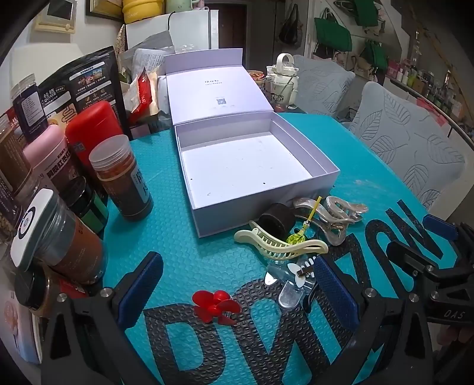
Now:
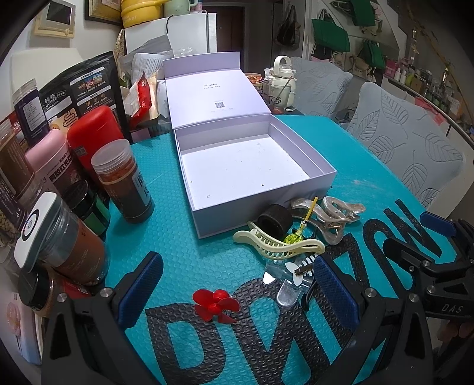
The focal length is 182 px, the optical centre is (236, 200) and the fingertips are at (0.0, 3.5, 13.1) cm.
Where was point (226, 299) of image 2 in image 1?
[226, 301]
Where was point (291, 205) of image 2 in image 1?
[293, 204]
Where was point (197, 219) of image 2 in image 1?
[197, 218]
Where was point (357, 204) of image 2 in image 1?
[359, 204]
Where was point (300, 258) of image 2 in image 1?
[303, 259]
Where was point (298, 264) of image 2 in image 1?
[300, 265]
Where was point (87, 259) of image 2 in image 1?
[84, 258]
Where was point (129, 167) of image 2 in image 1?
[128, 163]
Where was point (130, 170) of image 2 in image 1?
[128, 167]
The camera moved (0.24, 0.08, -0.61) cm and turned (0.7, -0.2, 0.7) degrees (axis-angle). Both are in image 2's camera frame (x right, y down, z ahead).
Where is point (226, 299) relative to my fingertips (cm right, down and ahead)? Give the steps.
Match in image 1: (226, 301)
Lens distortion: too large to triangulate
Estimated depth ~ 15.5 cm
Right of the camera ~ -0.9 cm
Down from the camera ~ 9.5 cm
From the fingertips = (right, down, depth) - fingertips = (-0.9, 9.5, 15.5) - (0.0, 3.5, 13.1) = (-0.9, 6.0, 2.4) cm
Between the fingers? no
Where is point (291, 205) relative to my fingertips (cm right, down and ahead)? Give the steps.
Match in image 1: (293, 204)
Lens distortion: small
Corrected for the turn = (293, 204) rotated by (-0.7, 0.2, -0.7) degrees = (294, 206)
Disparity in x = 294 - 291 = 3 px, too small to triangulate
Estimated depth ~ 24.2 cm
Right of the camera ~ 7.6 cm
Down from the camera ~ 0.6 cm
From the fingertips = (right, down, depth) - fingertips = (7.6, 0.6, 24.2) - (0.0, 3.5, 13.1) = (7.6, -2.9, 11.1) cm
Between the fingers? no
